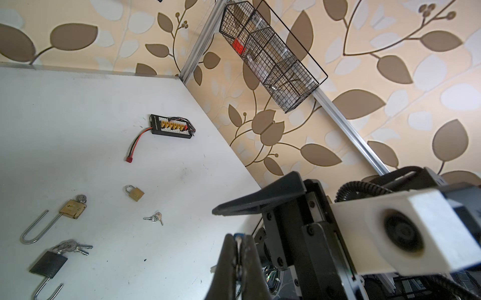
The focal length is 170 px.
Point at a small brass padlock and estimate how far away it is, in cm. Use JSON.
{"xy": [135, 192], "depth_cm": 41.3}
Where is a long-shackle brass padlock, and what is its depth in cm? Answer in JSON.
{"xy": [73, 208], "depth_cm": 32.4}
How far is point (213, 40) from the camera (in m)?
0.767
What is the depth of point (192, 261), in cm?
41.7
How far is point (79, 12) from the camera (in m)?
0.433
